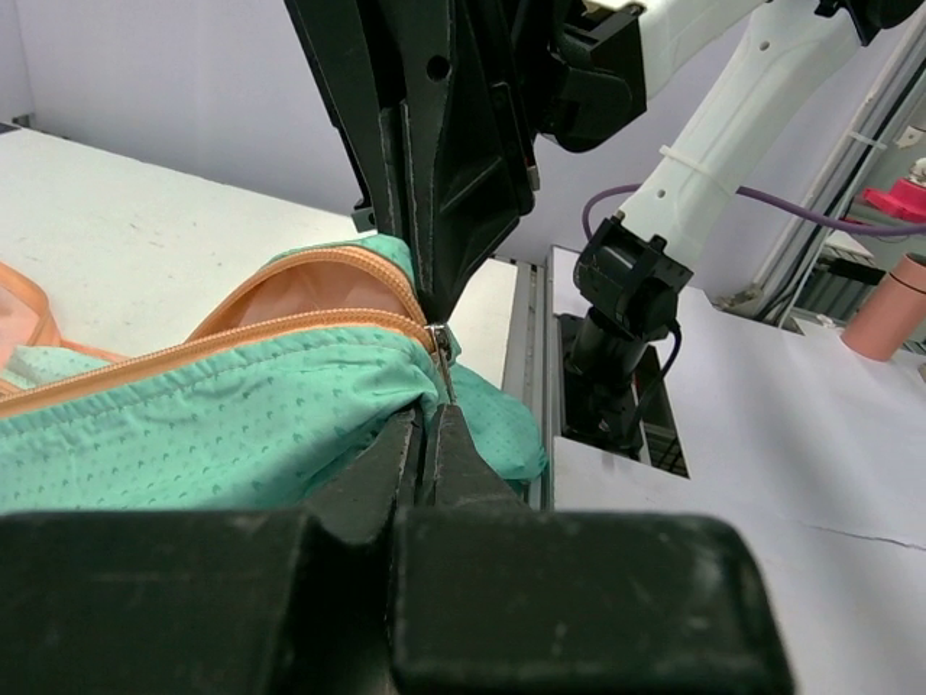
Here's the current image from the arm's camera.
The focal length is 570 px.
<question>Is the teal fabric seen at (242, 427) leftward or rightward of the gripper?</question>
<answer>left</answer>
